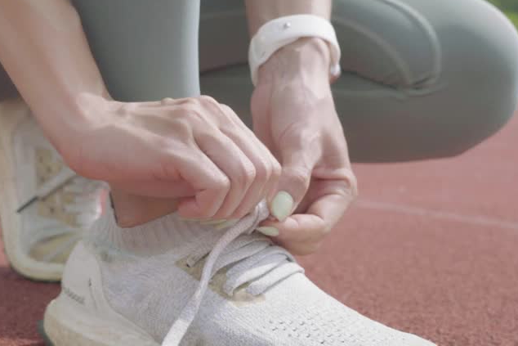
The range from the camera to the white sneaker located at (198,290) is 85 centimetres.
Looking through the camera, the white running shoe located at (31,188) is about 116 centimetres away.
